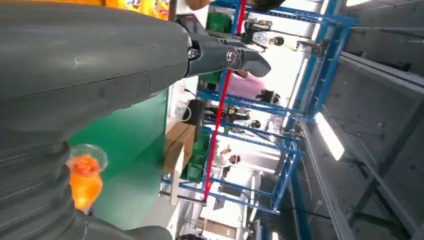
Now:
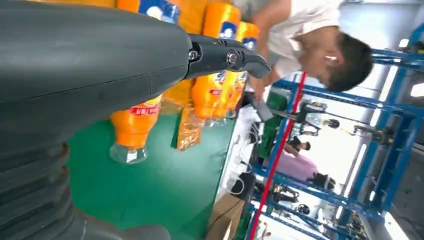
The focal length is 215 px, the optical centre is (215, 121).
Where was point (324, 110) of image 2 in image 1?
[269, 28]
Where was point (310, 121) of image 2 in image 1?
[257, 40]
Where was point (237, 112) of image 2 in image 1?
hidden
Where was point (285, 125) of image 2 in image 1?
hidden
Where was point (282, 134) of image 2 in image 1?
hidden
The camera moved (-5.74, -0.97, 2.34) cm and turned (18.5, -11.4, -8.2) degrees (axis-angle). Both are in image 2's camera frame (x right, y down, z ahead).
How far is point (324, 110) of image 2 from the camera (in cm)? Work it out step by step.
In image 1: (269, 28)
Lens distortion: small
With the camera's turn undone = (269, 28) rotated by (-18.5, 11.4, 8.2) degrees = (320, 110)
Parallax in x = 320 − 324 = -4 px, too small to triangulate
Depth by eye ≈ 346.8 cm
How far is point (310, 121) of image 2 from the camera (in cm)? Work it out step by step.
In image 1: (257, 40)
Lens distortion: small
With the camera's turn undone = (257, 40) rotated by (-18.5, 11.4, 8.2) degrees = (306, 120)
Parallax in x = 306 − 310 = -4 px, too small to triangulate
Depth by eye ≈ 347.5 cm
